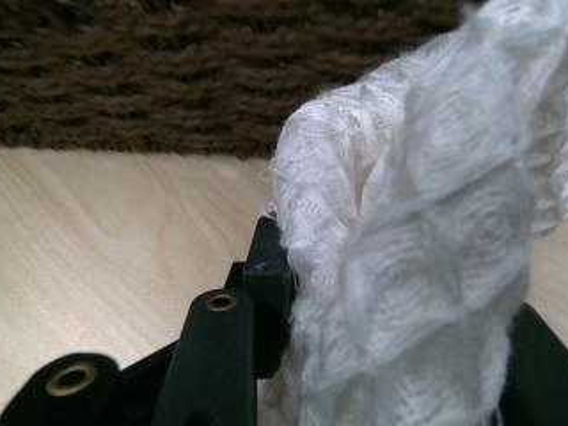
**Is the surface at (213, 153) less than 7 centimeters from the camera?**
no

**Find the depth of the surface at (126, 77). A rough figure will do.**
12 centimeters

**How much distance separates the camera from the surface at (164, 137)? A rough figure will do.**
15 centimeters

